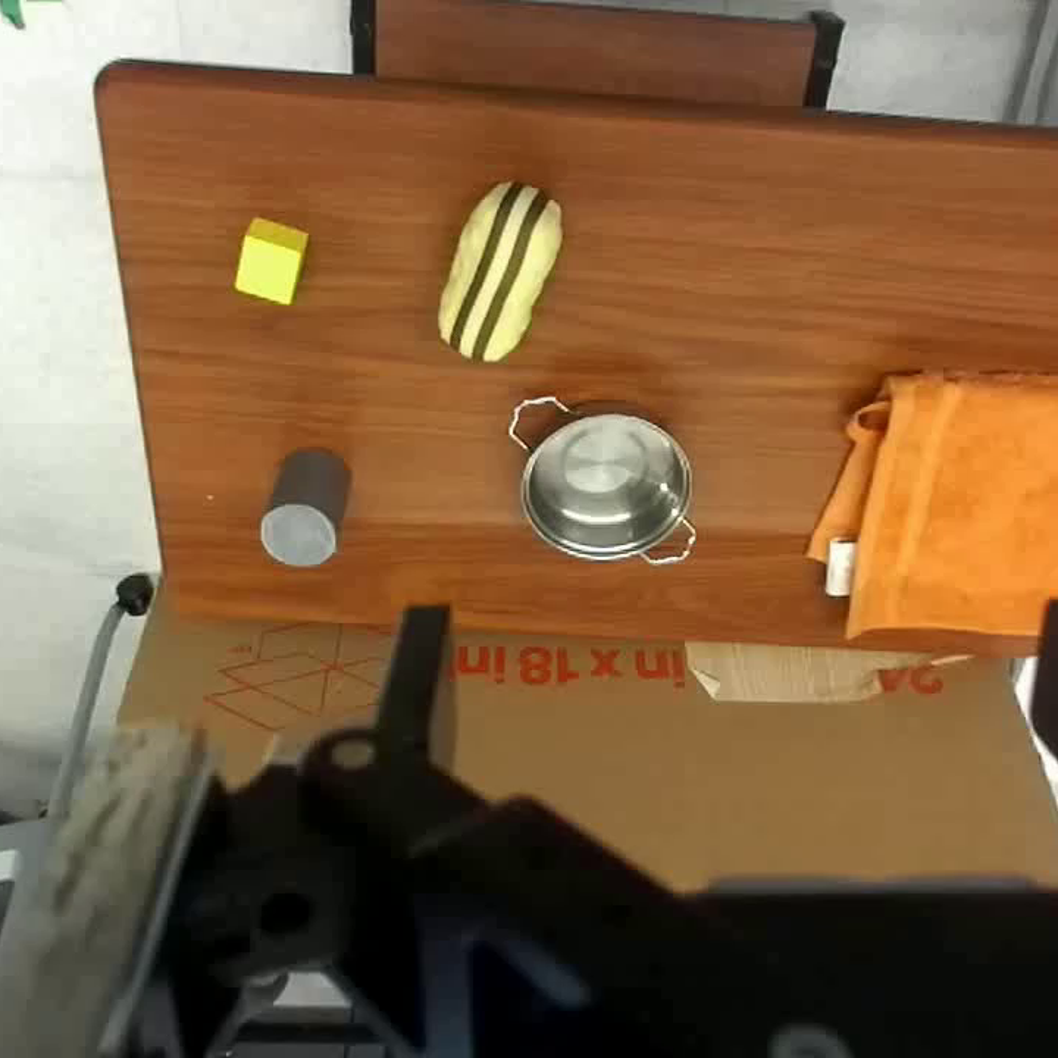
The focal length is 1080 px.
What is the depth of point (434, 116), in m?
0.539
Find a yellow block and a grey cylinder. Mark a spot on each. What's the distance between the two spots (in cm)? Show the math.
Yellow block: at (271, 262), depth: about 55.3 cm
Grey cylinder: at (307, 507), depth: about 61.8 cm
Gap across the image: about 12.4 cm
Depth gap = 61.8 - 55.3 = 6.5 cm
Distance = sqrt(gap across the image^2 + depth gap^2) = sqrt(12.4^2 + 6.5^2) = 14.0 cm
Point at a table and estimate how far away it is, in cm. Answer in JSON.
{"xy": [761, 265], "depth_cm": 58.3}
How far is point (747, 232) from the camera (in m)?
0.572
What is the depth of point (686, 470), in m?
0.619
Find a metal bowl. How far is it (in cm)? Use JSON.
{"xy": [607, 487], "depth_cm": 65.7}
